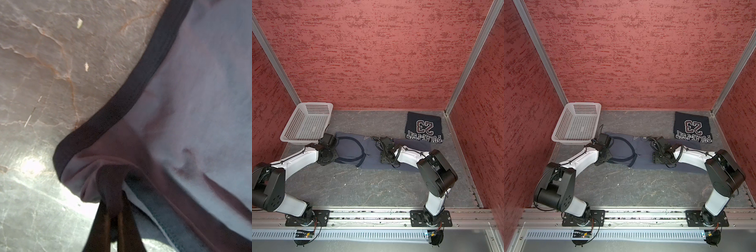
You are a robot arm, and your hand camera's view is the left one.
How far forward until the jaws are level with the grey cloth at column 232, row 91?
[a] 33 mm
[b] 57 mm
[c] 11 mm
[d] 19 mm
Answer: b
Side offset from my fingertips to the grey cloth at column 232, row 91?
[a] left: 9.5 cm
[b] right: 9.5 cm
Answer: b
